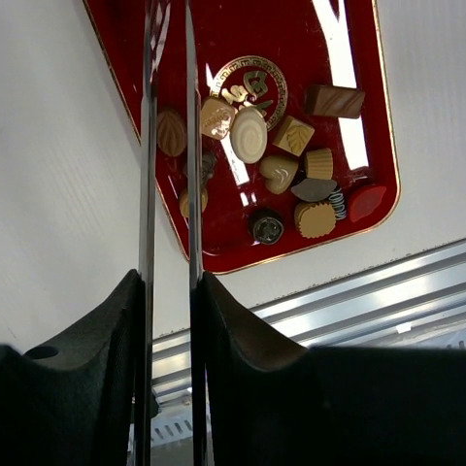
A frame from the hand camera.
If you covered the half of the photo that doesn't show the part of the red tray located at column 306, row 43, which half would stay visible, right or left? Right
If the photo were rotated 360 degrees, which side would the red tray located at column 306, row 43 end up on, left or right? Right
